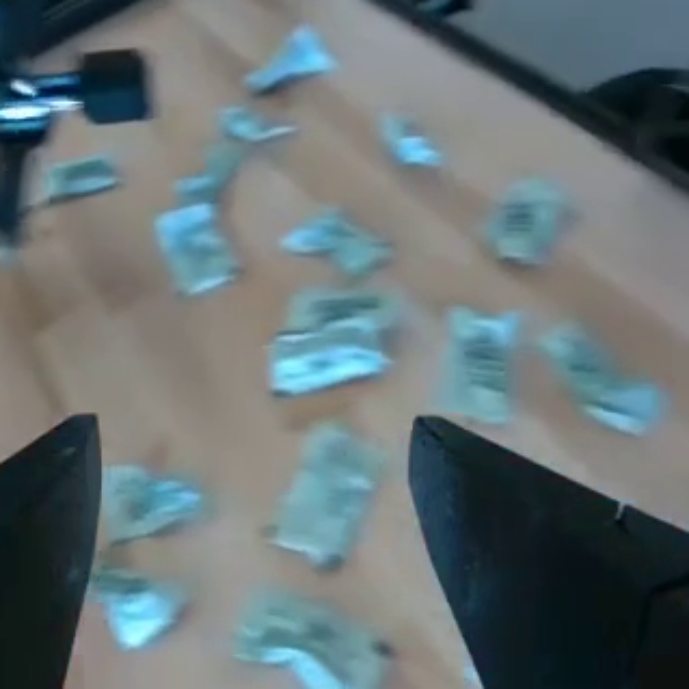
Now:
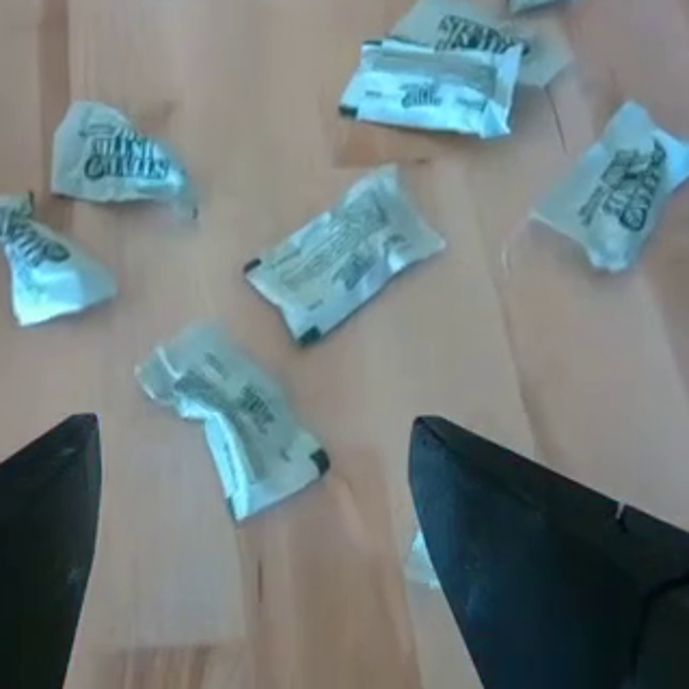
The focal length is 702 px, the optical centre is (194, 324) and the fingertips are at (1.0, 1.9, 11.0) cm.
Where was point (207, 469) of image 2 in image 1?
out of view
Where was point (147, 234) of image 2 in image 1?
[188, 543]
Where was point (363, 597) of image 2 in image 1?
out of view
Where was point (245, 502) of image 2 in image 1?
out of view
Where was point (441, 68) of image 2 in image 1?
[325, 340]
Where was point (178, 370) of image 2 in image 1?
[255, 630]
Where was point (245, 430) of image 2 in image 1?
[320, 653]
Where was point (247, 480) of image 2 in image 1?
out of view
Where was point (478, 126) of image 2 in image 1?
[370, 366]
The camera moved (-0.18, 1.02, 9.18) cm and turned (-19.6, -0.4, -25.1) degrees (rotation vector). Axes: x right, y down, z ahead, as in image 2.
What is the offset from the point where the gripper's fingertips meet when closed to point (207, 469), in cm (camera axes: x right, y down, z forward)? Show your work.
Match in image 1: out of view, so can't triangulate
Depth ≈ 20.1 cm
Right of the camera = (x - centre x) * depth / focal length = (207 - 194) * 20.1 / 702 = 0.4 cm
Down from the camera = (y - centre y) * depth / focal length = (469 - 324) * 20.1 / 702 = 4.2 cm
From the fingertips = (right, down, depth) - fingertips = (0.4, 4.2, 20.1) - (1.0, 1.9, 11.0) = (-0.6, 2.3, 9.1) cm
If I closed now, would that point be between the fingertips? no
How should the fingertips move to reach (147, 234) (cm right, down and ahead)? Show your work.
Match in image 1: (188, 543)
Lens distortion: small
Corrected for the turn = (188, 543) rotated by (19.6, 0.4, 25.1) degrees = (155, 282)
Parallax in y = 282 - 234 = 48 px
Pixels from centre = 282 - 324 = -42 px
Depth = (focal length * move down - pixels from centre * move ahead) / parallax = (702 * 1.02 - (-42) * 9.18) / 48 = (716.04 - (-385.56)) / 48 = 1101.6 / 48 = 22.9 cm
Right of the camera = (x - centre x) * depth / focal length = (147 - 194) * 22.9 / 702 = -1.5 cm
Down from the camera = (y - centre y) * depth / focal length = (234 - 324) * 22.9 / 702 = -2.9 cm
From the fingertips = (right, down, depth) - fingertips = (-1.5, -2.9, 22.9) - (1.0, 1.9, 11.0) = (-2.5, -4.8, 11.9) cm
If I closed now, would that point be between the fingertips? no
